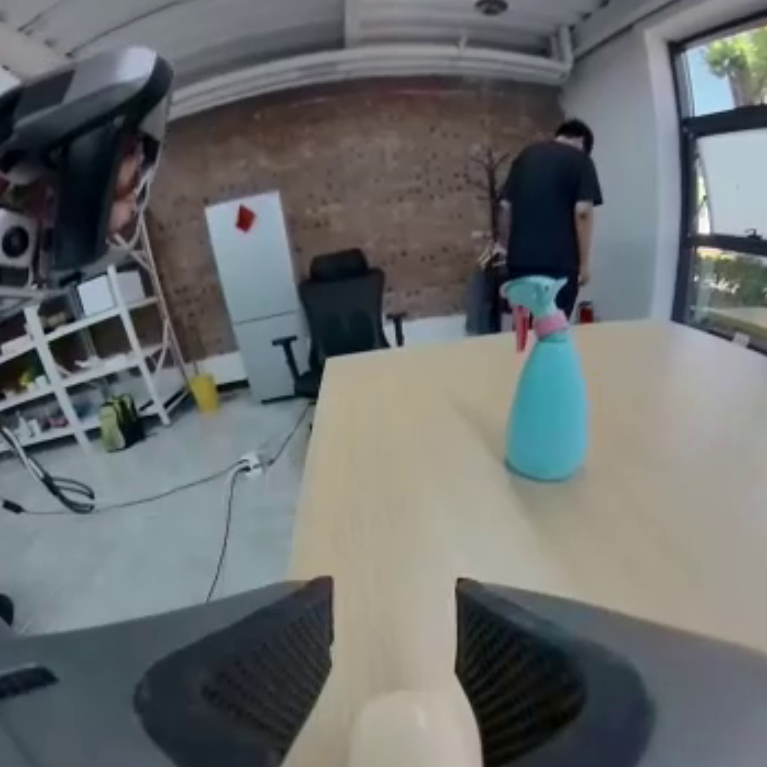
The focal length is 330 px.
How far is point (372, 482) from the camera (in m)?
0.343
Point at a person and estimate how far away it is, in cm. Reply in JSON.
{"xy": [546, 234], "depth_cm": 151.7}
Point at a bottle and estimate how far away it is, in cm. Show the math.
Location: (541, 390)
Opposite edges: (518, 379), (582, 378)
Span in pixels = √((582 − 518)² + (379 − 378)²) = 64 px
Physical span ≈ 5.7 cm
Depth = focal length × physical span / span in pixels = 330 × 5.7 / 64 = 29.4 cm
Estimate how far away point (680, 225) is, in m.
1.804
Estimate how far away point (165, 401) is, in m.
2.556
